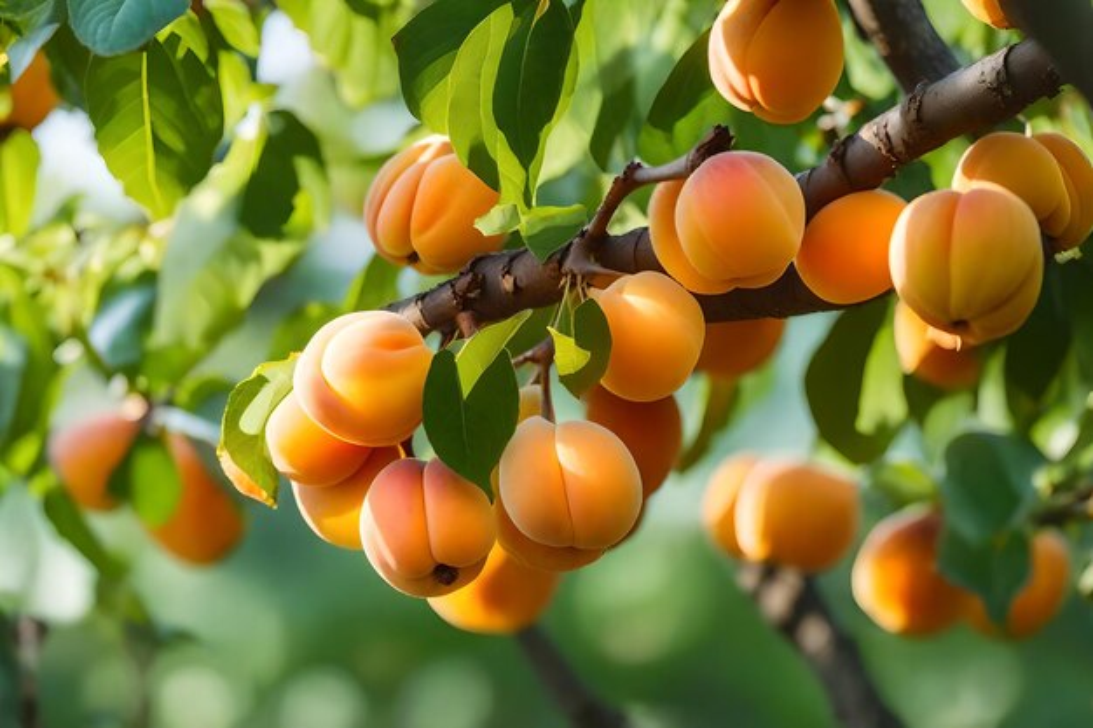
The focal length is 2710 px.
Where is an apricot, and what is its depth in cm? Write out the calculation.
Location: (968, 260)
Endpoints: (910, 205), (1024, 322)
Span in the image = sqrt((1024 - 910)**2 + (322 - 205)**2) = 163 px
Actual span ~ 4.9 cm
Distance from the camera = focal length * actual span / span in the image = 2710 * 4.9 / 163 = 81.5 cm
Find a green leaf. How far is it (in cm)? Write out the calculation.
Location: (156, 121)
Endpoints: (147, 46), (170, 215)
Span in the image = sqrt((170 - 147)**2 + (215 - 46)**2) = 171 px
Actual span ~ 6.2 cm
Distance from the camera = focal length * actual span / span in the image = 2710 * 6.2 / 171 = 98.3 cm
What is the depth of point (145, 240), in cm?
123.8
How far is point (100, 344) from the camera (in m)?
1.170
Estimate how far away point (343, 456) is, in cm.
87.0
